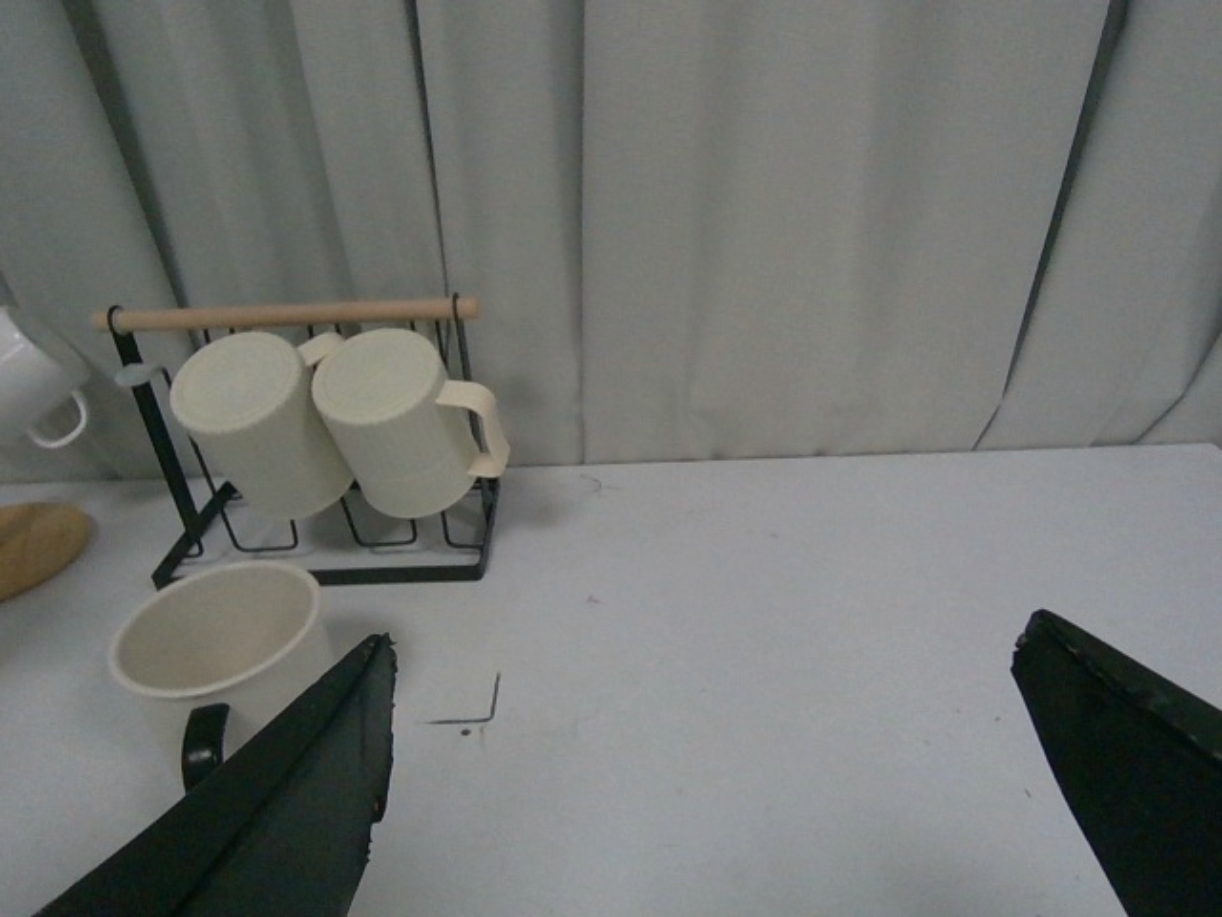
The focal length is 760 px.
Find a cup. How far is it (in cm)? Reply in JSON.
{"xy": [392, 409], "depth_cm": 41.9}
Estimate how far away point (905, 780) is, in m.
0.378
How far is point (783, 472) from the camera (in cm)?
63.0
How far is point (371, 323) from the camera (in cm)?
49.4
